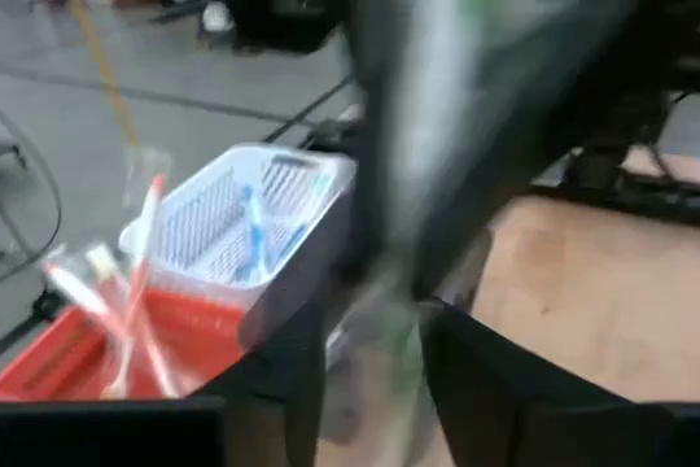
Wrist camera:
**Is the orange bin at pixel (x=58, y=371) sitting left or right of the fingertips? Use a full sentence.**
Relative to the end effector, the orange bin falls on the left.

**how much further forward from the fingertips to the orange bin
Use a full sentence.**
Along where the gripper points, the separation between its tips and the orange bin is 6.4 inches.

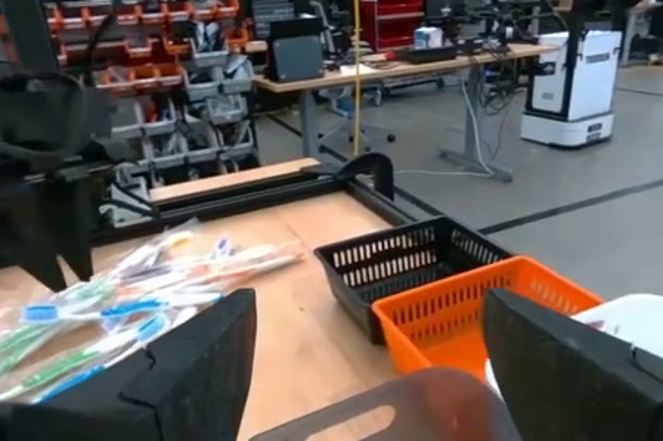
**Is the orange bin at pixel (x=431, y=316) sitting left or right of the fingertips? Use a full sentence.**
Relative to the end effector, the orange bin falls on the right.

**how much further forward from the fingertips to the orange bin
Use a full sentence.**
Along where the gripper points, the separation between its tips and the orange bin is 9.5 inches.

